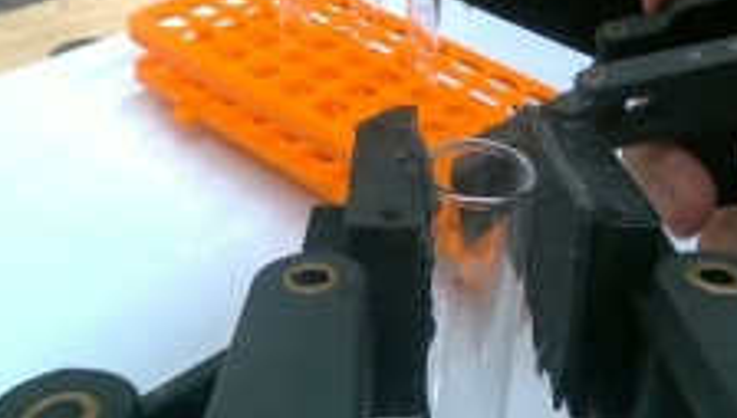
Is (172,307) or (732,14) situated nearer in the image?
(732,14)

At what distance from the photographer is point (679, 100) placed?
163 millimetres

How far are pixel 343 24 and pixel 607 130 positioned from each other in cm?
26.2

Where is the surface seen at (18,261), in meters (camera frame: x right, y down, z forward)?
(-0.146, 0.021, 0.307)

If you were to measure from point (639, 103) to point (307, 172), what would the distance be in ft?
0.660

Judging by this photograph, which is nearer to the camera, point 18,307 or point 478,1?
point 18,307

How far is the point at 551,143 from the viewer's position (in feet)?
0.303

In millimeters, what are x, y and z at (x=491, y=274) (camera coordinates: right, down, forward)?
(15, 8, 89)

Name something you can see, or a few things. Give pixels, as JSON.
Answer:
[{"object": "test tube", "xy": [475, 307]}]

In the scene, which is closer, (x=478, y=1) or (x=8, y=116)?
(x=8, y=116)

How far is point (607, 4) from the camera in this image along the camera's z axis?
43.09 inches

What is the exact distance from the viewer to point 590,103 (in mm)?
167

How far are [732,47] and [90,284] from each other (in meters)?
0.254

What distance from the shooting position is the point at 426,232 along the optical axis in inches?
3.26

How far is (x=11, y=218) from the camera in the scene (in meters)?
0.325

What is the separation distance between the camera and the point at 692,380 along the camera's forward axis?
6.4cm

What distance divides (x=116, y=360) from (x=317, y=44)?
0.195 metres

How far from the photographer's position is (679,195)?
0.174 metres
